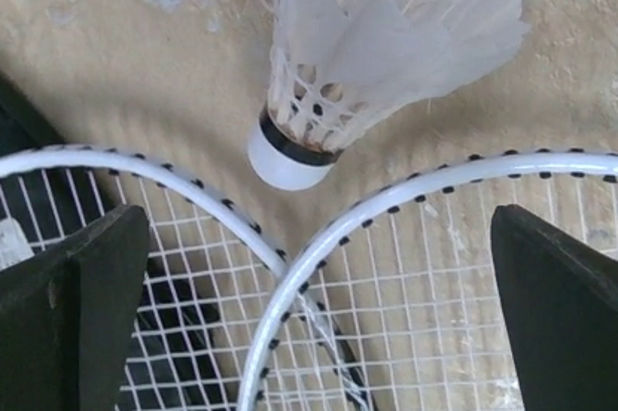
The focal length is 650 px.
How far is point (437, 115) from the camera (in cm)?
19.1
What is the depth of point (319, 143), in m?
0.177
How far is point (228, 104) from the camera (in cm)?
21.1
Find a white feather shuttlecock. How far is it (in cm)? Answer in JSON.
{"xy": [395, 30], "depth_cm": 15.8}
